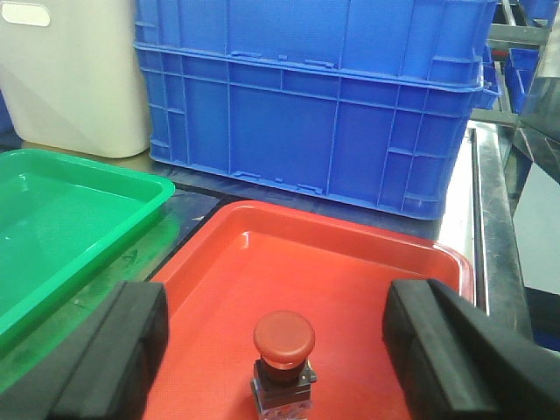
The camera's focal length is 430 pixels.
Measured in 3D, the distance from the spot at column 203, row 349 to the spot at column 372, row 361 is 13 cm.
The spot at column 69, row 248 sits 46 cm from the camera.
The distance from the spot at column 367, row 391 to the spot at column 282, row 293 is 12 cm.
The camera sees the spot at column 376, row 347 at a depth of 36 cm.
